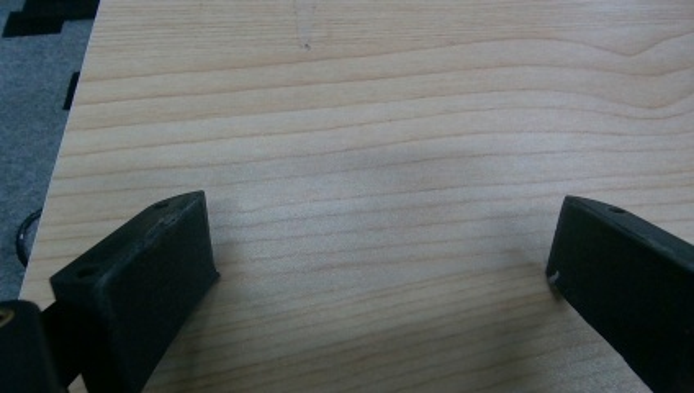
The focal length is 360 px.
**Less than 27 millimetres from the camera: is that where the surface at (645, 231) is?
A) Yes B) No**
B)

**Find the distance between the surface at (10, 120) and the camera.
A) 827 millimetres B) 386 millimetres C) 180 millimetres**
A)

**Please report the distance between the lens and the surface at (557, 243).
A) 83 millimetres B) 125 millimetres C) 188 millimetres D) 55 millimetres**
A)

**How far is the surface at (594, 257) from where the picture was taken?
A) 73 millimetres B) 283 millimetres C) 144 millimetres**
A)

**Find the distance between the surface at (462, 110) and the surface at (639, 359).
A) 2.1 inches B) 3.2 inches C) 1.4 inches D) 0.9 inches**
B)

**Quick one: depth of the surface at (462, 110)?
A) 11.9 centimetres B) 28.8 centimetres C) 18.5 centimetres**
A)

